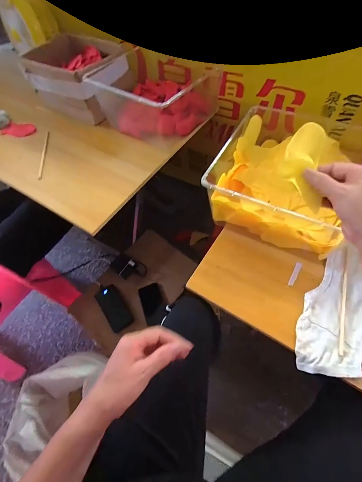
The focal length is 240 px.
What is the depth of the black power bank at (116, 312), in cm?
82.4
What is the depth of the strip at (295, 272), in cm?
50.1
